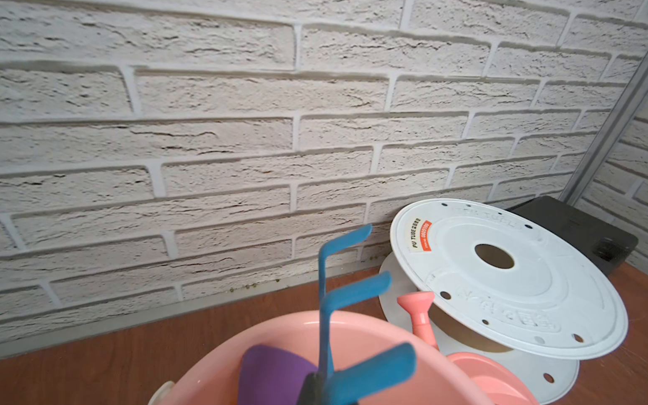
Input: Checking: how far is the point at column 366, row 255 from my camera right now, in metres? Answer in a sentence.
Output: The z-distance from the camera to the point at column 366, row 255 is 0.539 m.
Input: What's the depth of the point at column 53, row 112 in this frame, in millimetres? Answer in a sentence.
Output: The distance from the camera to the point at column 53, row 112 is 272 mm.
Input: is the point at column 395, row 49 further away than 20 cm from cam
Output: Yep.
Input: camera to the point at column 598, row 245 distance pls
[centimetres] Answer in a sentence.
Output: Measured from the camera, the point at column 598, row 245 is 52.8 cm away.
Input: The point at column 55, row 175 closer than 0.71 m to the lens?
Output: Yep.
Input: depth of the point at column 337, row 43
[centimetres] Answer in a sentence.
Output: In this image, the depth of the point at column 337, row 43 is roughly 33.7 cm.
